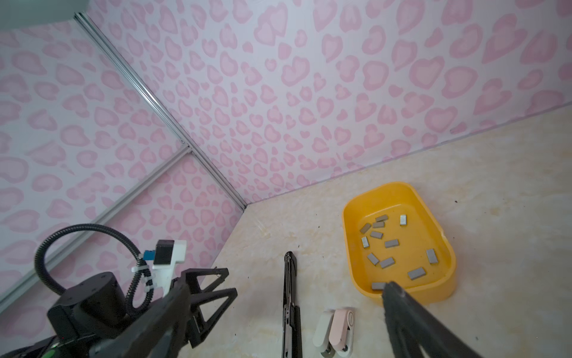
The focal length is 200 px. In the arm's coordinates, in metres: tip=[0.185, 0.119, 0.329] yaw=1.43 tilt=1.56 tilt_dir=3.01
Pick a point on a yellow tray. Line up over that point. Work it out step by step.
Yellow tray: pixel (429, 217)
Going straight down, the gripper lands: below the picture
Offset right in the picture ≈ 0.141 m
Offset up in the picture ≈ 0.232 m
Picture right, in the arm's axes = (cos(yaw), sin(yaw)) = (cos(1.43), sin(1.43)) = (0.140, 0.990)
Picture up, in the arm's axes = (-sin(yaw), cos(yaw)) = (-0.990, 0.140)
Move = offset right × picture right + offset up × picture up = 0.141 × (0.140, 0.990) + 0.232 × (-0.990, 0.140) = (-0.210, 0.172) m
New position = tip + move = (0.185, 0.119) + (-0.210, 0.172) = (-0.025, 0.291) m
Distance to move = √((-0.210)² + 0.172²) = 0.271 m
Lined up before moving (within 0.02 m)? 0.271 ≥ 0.02, so no
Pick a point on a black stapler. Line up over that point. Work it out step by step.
Black stapler: pixel (290, 294)
Going straight down, the gripper lands: below the picture
Offset right in the picture ≈ -0.185 m
Offset up in the picture ≈ 0.236 m
Picture right, in the arm's axes = (cos(yaw), sin(yaw)) = (cos(1.43), sin(1.43)) = (0.140, 0.990)
Picture up, in the arm's axes = (-sin(yaw), cos(yaw)) = (-0.990, 0.140)
Move = offset right × picture right + offset up × picture up = -0.185 × (0.140, 0.990) + 0.236 × (-0.990, 0.140) = (-0.260, -0.150) m
New position = tip + move = (0.185, 0.119) + (-0.260, -0.150) = (-0.075, -0.031) m
Distance to move = √((-0.260)² + (-0.150)²) = 0.300 m
Lined up before moving (within 0.02 m)? 0.300 ≥ 0.02, so no
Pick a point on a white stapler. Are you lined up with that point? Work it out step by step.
White stapler: pixel (321, 330)
Going straight down, the gripper lands: below the picture
Offset right in the picture ≈ -0.114 m
Offset up in the picture ≈ 0.139 m
Picture right, in the arm's axes = (cos(yaw), sin(yaw)) = (cos(1.43), sin(1.43)) = (0.140, 0.990)
Picture up, in the arm's axes = (-sin(yaw), cos(yaw)) = (-0.990, 0.140)
Move = offset right × picture right + offset up × picture up = -0.114 × (0.140, 0.990) + 0.139 × (-0.990, 0.140) = (-0.154, -0.093) m
New position = tip + move = (0.185, 0.119) + (-0.154, -0.093) = (0.031, 0.026) m
Distance to move = √((-0.154)² + (-0.093)²) = 0.180 m
Lined up (within 0.02 m)? 0.180 ≥ 0.02, so no
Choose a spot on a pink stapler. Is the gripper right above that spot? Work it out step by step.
Pink stapler: pixel (340, 325)
Going straight down, the gripper lands: below the picture
Offset right in the picture ≈ -0.078 m
Offset up in the picture ≈ 0.136 m
Picture right, in the arm's axes = (cos(yaw), sin(yaw)) = (cos(1.43), sin(1.43)) = (0.140, 0.990)
Picture up, in the arm's axes = (-sin(yaw), cos(yaw)) = (-0.990, 0.140)
Move = offset right × picture right + offset up × picture up = -0.078 × (0.140, 0.990) + 0.136 × (-0.990, 0.140) = (-0.146, -0.058) m
New position = tip + move = (0.185, 0.119) + (-0.146, -0.058) = (0.039, 0.061) m
Distance to move = √((-0.146)² + (-0.058)²) = 0.157 m
Lined up (within 0.02 m)? 0.157 ≥ 0.02, so no
